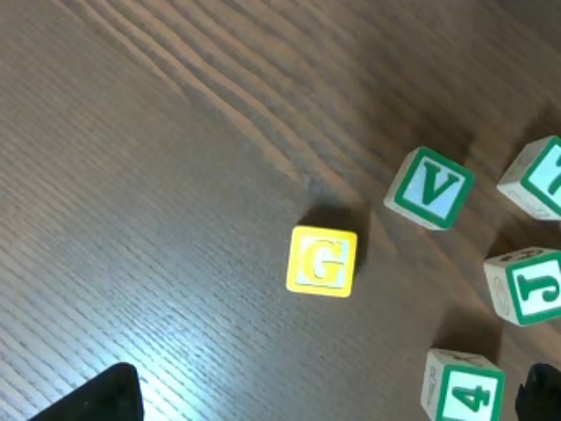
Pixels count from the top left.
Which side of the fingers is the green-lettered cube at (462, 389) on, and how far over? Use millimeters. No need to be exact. 64 to the right
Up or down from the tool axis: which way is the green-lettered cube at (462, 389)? down
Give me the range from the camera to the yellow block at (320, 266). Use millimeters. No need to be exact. 245
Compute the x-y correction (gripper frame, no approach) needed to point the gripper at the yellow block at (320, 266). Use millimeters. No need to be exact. 2 to the left, 60 down
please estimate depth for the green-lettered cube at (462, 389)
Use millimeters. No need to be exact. 247
